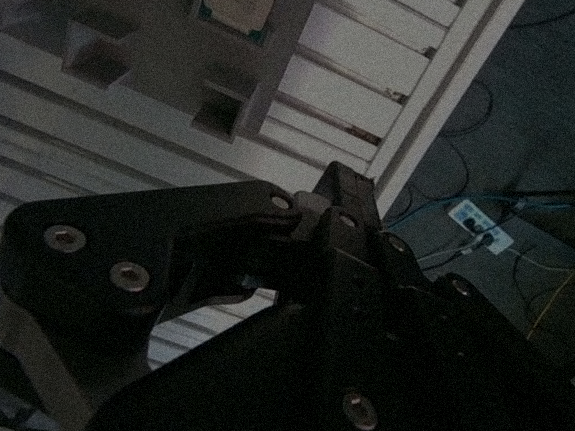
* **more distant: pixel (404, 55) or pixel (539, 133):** Pixel (539, 133).
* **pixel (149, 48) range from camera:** 337 millimeters.
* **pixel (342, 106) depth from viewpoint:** 354 millimeters.
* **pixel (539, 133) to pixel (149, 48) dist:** 1158 millimeters.
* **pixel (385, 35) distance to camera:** 323 millimeters.
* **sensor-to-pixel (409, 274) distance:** 113 millimeters.
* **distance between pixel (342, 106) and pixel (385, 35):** 61 millimeters.
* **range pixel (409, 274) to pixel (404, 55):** 259 millimeters.
